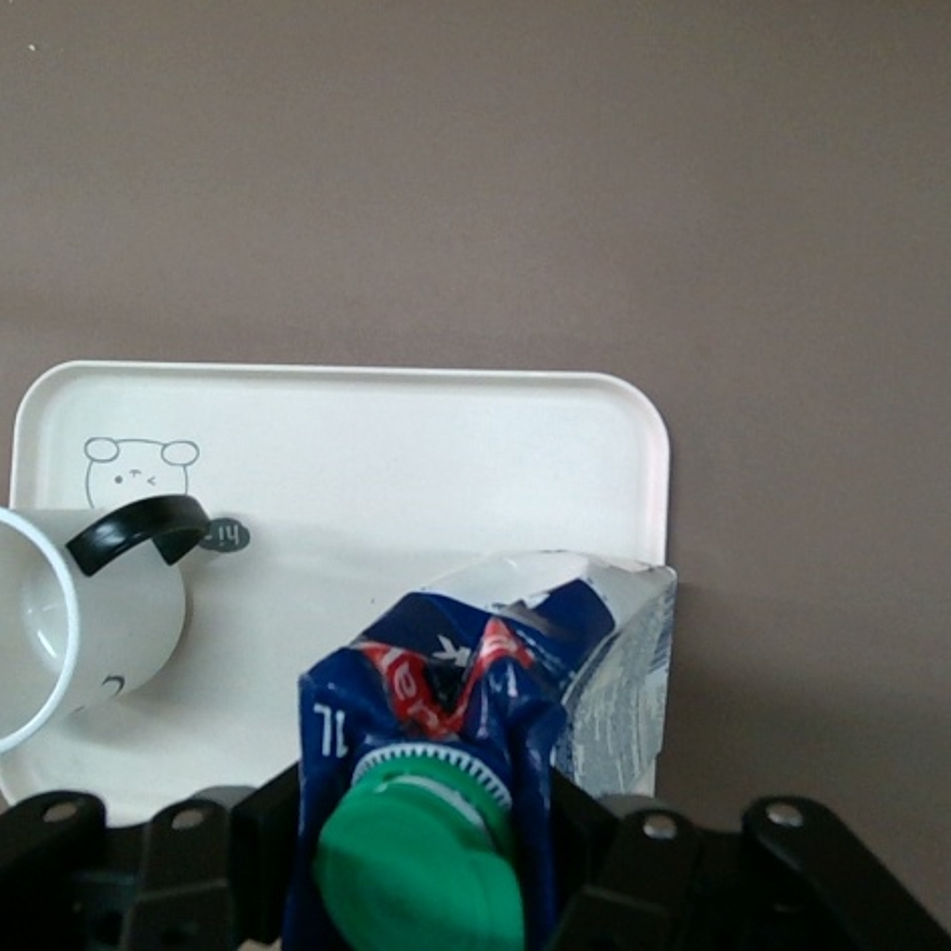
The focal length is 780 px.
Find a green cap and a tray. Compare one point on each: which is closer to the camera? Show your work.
Green cap: at (414, 871), depth: about 10.5 cm
Tray: at (355, 482), depth: about 35.4 cm
Compare the depths: 10.5 < 35.4
Closer to the camera: green cap
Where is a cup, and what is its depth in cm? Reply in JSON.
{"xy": [3, 619], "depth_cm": 34.6}
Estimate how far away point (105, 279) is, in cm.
38.1
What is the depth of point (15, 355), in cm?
38.6
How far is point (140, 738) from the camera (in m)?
0.364
